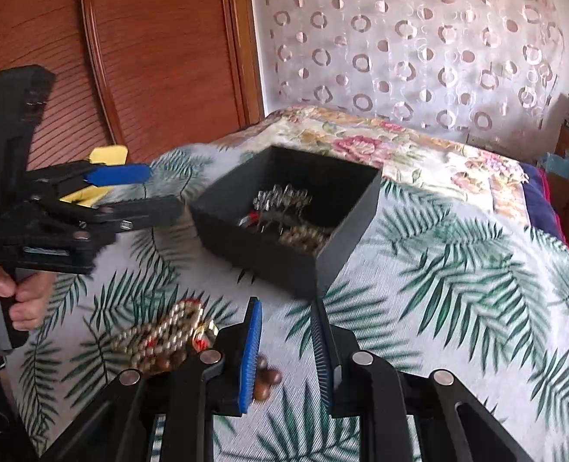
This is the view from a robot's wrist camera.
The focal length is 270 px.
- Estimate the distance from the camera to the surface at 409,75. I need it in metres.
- Somewhere near 1.50 metres.
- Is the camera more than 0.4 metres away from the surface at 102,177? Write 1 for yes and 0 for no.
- 0
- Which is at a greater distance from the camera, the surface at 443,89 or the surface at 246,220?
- It's the surface at 443,89.
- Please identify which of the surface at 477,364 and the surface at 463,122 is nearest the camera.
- The surface at 477,364 is closest.
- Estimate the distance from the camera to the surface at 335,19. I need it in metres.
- About 1.46 metres.
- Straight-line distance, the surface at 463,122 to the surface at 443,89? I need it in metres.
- It comes to 0.28 metres.
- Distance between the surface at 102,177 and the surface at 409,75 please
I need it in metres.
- That's roughly 1.98 metres.
